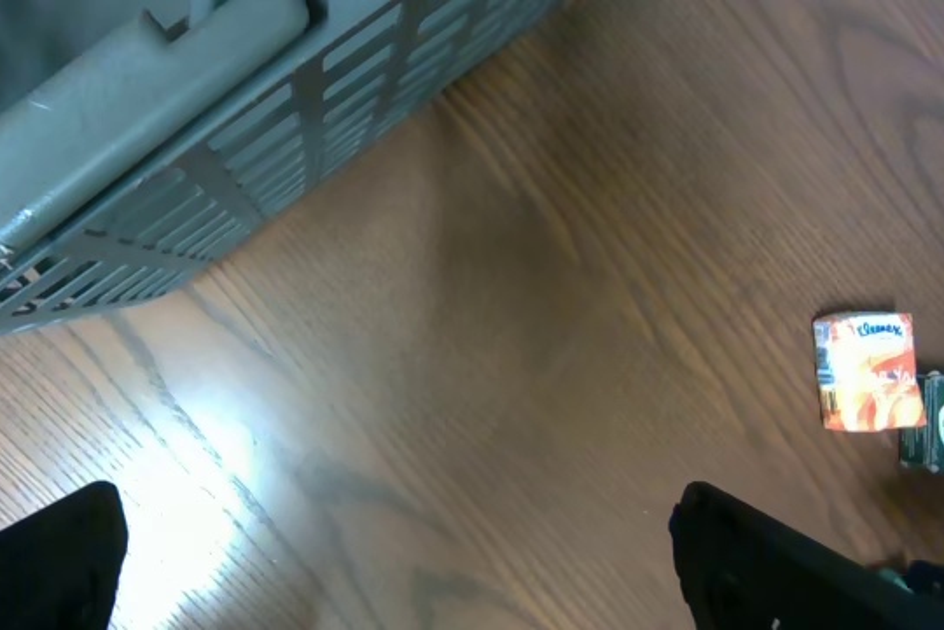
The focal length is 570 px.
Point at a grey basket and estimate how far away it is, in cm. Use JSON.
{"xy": [186, 123], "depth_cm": 12.0}
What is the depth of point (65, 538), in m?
0.083
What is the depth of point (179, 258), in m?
0.254
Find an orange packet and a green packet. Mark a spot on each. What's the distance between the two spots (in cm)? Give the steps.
Orange packet: at (866, 340), depth ≈ 35.5 cm
Green packet: at (923, 454), depth ≈ 37.1 cm
Gap in the image plane ≈ 9.2 cm
Depth gap = 37.1 − 35.5 = 1.6 cm
Distance = √(gap in the image plane² + depth gap²) = √(9.2² + 1.6²) = 9.3 cm
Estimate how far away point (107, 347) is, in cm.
34.2
